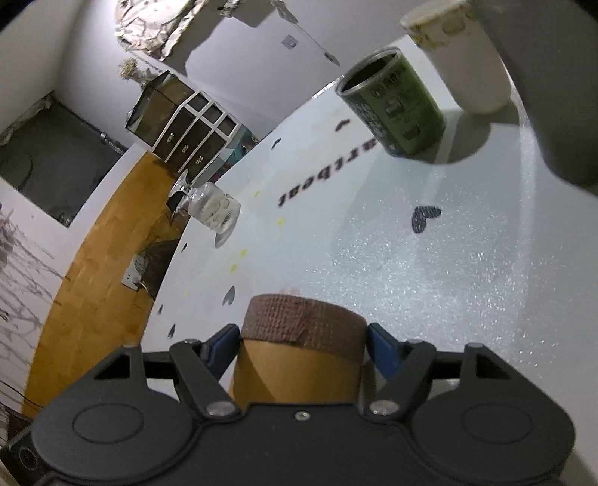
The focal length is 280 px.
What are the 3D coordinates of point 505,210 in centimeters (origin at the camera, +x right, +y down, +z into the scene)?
(12.3, -3.0, 13.6)

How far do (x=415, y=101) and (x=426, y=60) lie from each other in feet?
0.681

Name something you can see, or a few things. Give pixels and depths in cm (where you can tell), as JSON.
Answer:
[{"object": "white paper cup", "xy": [459, 63], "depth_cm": 14.1}, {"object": "band", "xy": [302, 321]}, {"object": "green tin", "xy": [392, 104], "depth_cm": 18.7}]

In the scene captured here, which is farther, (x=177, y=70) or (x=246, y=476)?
(x=177, y=70)

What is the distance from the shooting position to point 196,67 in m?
0.963

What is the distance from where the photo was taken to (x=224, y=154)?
1.075 m

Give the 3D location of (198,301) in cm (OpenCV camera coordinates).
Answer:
(-16.6, 6.6, 40.8)

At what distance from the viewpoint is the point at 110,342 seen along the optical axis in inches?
36.80

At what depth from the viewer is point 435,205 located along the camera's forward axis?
180 millimetres

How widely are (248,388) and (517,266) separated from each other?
14.7cm

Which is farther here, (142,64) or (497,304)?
(142,64)

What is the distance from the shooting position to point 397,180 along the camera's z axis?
0.223 metres

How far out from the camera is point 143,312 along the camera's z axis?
109.0 cm

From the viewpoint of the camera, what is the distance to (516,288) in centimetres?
11.3

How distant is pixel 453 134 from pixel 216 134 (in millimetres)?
1080

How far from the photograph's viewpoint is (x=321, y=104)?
48.5 centimetres

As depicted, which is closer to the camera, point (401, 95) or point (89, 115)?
point (401, 95)

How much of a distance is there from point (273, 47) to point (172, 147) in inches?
24.98
